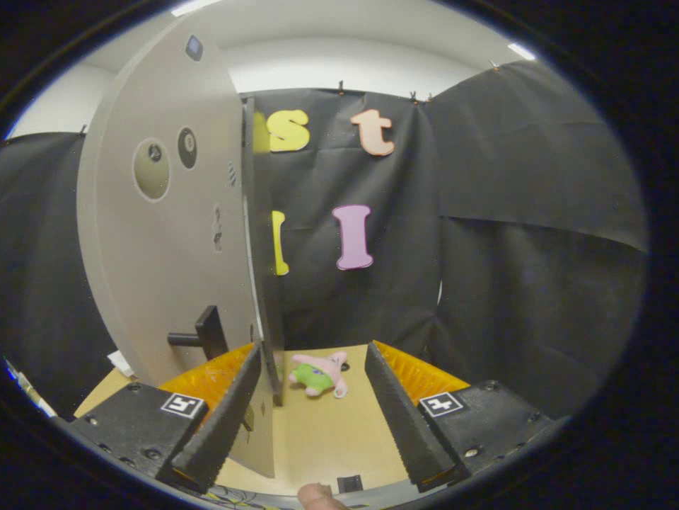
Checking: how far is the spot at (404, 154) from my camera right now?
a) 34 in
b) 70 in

a)

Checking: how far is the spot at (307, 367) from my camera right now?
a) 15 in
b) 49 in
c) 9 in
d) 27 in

d)

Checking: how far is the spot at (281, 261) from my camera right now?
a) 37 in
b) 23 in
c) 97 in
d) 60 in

a)

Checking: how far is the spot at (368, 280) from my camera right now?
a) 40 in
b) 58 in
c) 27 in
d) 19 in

a)

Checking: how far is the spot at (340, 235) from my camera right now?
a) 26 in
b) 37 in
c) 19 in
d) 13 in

b)

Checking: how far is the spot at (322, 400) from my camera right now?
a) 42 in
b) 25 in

b)

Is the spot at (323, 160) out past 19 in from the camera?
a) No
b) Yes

b)

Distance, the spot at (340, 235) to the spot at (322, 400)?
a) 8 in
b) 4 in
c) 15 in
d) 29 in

d)

